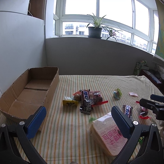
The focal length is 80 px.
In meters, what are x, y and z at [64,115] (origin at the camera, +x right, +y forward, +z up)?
(-0.050, 0.204, -0.097)

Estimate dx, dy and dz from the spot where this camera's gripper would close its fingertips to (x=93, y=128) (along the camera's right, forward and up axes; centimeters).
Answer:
(3.1, 1.5, -6.1)

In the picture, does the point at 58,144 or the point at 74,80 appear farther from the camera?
the point at 74,80

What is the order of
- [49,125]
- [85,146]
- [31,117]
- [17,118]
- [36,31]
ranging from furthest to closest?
1. [36,31]
2. [49,125]
3. [85,146]
4. [17,118]
5. [31,117]

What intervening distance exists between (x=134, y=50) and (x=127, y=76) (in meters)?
0.586

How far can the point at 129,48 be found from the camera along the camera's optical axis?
0.727 m

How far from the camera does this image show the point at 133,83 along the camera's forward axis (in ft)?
1.226

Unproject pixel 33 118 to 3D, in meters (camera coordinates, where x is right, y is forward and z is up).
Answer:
(-0.054, 0.068, -0.041)

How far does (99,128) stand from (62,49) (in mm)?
724

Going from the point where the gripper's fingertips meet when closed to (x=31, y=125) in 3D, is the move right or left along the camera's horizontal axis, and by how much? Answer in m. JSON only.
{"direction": "left", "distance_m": 0.047}

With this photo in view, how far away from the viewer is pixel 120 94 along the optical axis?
11.16 inches

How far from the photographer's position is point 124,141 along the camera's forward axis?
0.109 m

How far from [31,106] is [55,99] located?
0.292 ft

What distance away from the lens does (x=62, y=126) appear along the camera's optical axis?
17.2cm

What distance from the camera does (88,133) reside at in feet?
0.532

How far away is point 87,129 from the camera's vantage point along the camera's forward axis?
17.1 cm

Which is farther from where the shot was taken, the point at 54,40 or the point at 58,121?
the point at 54,40

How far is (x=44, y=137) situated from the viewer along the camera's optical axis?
0.454ft

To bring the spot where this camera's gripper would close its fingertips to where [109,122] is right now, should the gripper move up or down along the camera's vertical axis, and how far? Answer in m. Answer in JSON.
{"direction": "down", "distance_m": 0.053}

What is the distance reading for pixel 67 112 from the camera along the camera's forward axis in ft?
0.701

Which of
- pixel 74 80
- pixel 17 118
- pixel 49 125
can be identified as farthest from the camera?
pixel 74 80

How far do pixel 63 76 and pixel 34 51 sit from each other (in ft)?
1.088

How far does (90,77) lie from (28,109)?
1.026ft

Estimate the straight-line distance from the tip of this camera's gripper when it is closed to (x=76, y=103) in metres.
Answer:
0.104

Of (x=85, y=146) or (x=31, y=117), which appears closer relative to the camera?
(x=31, y=117)

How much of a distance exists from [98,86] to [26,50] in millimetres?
457

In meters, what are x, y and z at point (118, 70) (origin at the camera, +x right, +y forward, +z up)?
(0.452, 0.879, 0.141)
